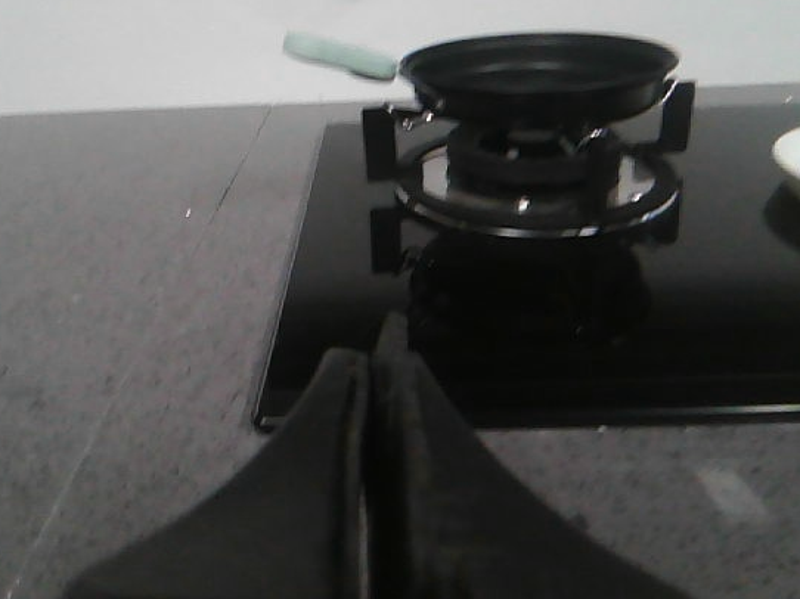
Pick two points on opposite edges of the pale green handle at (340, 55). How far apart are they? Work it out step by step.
Physical size ≈ 6.3 cm
Opposite edges: (284, 39), (396, 72)
Apparent size = √((396 - 284)² + (72 - 39)²) = 117 px
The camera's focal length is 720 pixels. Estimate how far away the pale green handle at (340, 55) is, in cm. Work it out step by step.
Depth = focal length · physical size / apparent size = 720 · 6.3 / 117 = 38.8 cm
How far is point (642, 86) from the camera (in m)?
0.383
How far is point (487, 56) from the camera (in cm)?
51.5
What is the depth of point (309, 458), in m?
0.084
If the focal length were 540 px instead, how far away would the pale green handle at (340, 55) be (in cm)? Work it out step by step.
Depth = focal length · physical size / apparent size = 540 · 6.3 / 117 = 29.1 cm
